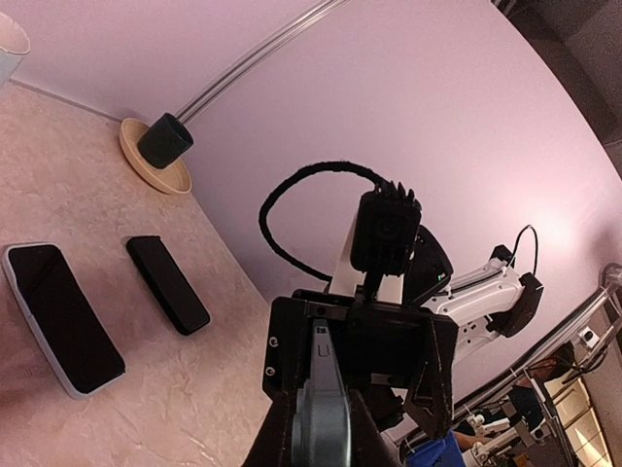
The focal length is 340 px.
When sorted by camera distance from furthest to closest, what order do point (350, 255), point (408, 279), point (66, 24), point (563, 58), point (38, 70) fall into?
point (563, 58) > point (38, 70) > point (66, 24) > point (408, 279) > point (350, 255)

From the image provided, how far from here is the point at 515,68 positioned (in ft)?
2.291

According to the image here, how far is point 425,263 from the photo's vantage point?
1.005 feet

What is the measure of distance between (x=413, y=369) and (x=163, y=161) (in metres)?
0.598

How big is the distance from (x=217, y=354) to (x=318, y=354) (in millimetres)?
384

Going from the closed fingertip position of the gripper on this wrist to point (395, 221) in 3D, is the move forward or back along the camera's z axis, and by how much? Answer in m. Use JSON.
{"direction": "forward", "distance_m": 0.094}

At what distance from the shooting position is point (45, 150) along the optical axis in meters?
0.351

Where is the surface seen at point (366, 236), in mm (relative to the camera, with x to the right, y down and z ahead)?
(31, 1, 194)

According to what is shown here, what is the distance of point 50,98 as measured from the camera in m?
0.409

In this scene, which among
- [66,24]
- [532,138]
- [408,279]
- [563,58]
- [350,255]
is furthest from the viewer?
[563,58]

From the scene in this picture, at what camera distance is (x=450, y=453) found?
2.500ft

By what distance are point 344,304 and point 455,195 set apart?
61.0 cm

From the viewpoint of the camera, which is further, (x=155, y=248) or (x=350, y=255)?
(x=155, y=248)

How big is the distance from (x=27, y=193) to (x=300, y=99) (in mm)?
638

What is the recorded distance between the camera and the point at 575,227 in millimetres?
686

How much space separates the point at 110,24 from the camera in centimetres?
42.3

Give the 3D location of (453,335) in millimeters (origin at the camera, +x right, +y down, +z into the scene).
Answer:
(91, 65, 202)

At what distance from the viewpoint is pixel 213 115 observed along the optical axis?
0.821m

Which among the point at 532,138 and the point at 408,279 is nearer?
the point at 408,279

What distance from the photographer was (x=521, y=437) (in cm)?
69.3

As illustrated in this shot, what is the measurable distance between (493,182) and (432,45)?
37.0 cm

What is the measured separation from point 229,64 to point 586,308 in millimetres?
1104

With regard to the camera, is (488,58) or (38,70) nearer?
(38,70)

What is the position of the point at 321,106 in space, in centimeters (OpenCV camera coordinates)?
(2.1, -30.2, 77.7)

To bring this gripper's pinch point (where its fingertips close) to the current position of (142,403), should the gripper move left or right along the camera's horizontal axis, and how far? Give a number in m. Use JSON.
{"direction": "left", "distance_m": 0.164}

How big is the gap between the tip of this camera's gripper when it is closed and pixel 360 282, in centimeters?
13.8

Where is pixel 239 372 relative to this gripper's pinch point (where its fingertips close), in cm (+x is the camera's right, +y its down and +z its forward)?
(-10.5, 14.7, 36.4)
